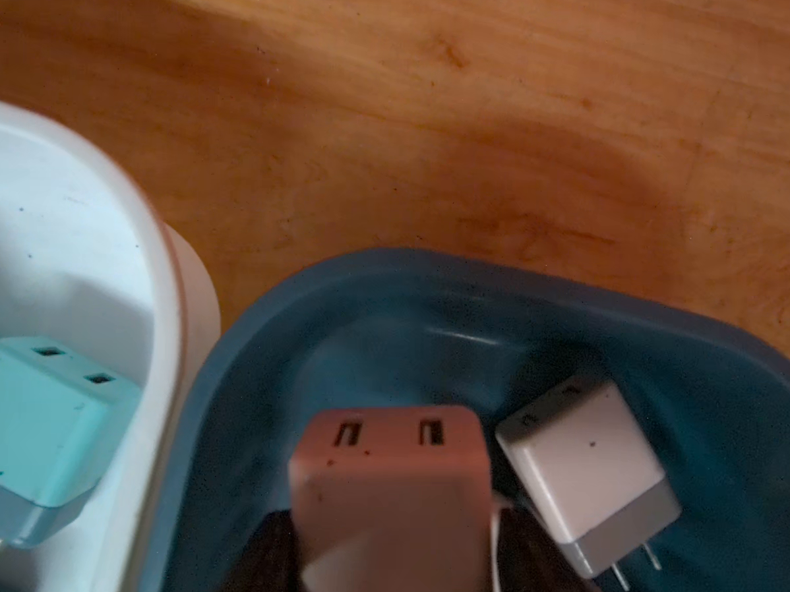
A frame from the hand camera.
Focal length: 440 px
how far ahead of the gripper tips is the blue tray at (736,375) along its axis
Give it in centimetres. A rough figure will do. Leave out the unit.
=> 3
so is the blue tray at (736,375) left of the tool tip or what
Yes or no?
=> no
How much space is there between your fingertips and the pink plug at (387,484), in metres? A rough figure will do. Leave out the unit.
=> 0.02
